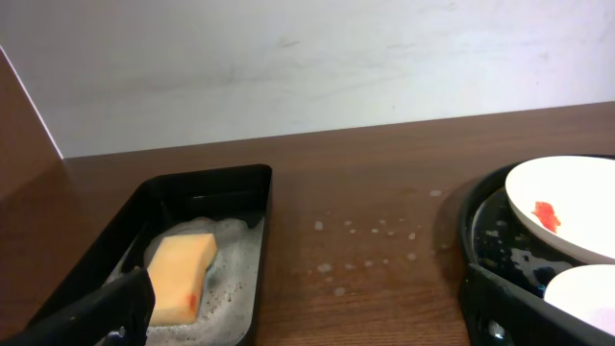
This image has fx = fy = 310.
1. Dragging the sponge to the right in the image: toward the centre or away from the centre?
Toward the centre.
2. Imagine wiping the image blank with a sideways stroke beginning at the left border. Does the sponge vanish ahead of the centre point?
Yes.
3. In standard image coordinates, is the x value of the white plate seen at (569,182) greater than half the image width?
Yes.
4. Which way should the white plate seen at (569,182) be pushed to move it toward the nearest side edge of the photo, right or left?
Right.
